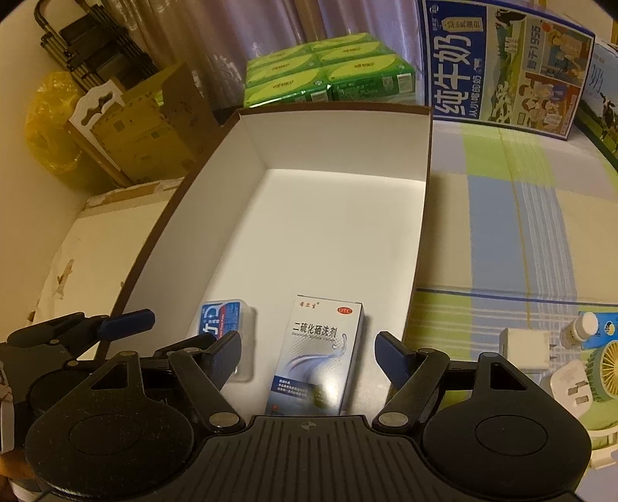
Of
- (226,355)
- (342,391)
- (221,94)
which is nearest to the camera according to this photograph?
(226,355)

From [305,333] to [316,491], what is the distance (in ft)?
0.711

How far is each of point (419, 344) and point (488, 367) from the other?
0.667 feet

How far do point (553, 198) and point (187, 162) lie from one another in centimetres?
109.6

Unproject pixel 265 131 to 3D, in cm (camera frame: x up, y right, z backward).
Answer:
(18.3, -5.7, -35.6)

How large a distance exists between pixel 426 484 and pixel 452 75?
46.8 centimetres

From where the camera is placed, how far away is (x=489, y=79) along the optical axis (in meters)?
0.298

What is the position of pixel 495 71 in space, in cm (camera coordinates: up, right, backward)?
(28.5, 27.3, -28.1)

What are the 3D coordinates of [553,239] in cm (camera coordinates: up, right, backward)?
(3.5, 30.6, -26.4)

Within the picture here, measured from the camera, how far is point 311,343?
0.247 metres

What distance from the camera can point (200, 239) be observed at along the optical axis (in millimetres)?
326

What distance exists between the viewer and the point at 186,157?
0.956 m

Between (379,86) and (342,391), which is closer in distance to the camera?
(342,391)

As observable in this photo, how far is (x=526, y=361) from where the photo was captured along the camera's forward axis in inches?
7.90

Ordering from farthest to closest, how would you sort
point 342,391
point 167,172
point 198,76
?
point 198,76, point 167,172, point 342,391

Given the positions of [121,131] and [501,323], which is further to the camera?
[121,131]

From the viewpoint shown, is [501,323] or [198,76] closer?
[501,323]

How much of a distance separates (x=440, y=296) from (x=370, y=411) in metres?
0.136

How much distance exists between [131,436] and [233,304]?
0.255m

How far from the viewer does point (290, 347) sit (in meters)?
0.250

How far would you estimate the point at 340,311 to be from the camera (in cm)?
25.5

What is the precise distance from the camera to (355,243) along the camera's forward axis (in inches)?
13.08

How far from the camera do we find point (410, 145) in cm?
30.5
